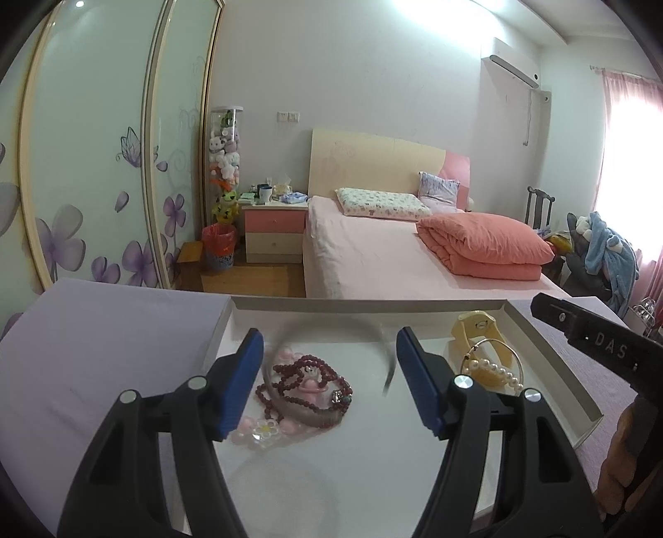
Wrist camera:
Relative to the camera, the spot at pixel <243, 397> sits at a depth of 82mm.
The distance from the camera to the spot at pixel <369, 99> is 1722mm.
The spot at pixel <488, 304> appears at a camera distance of 268mm.
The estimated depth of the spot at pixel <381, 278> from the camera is 992mm.
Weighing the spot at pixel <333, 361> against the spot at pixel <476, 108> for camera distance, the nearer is the spot at pixel <333, 361>.
